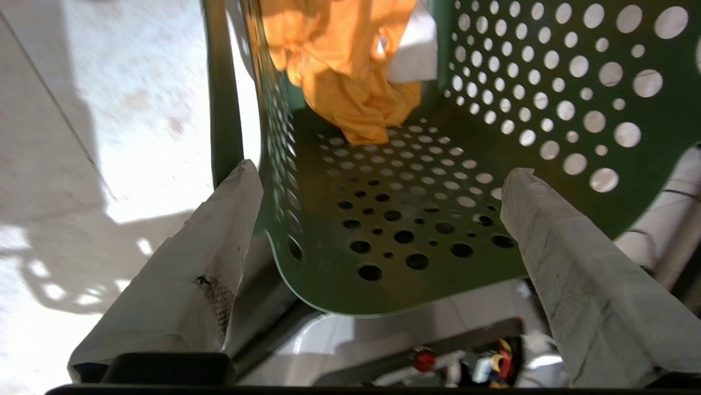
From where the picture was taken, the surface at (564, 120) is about 24.1 centimetres away.
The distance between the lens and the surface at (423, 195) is 27.4 centimetres.
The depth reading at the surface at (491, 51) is 29.6 centimetres.
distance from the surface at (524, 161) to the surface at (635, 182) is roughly 7.8 centimetres
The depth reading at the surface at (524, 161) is 27.6 centimetres.
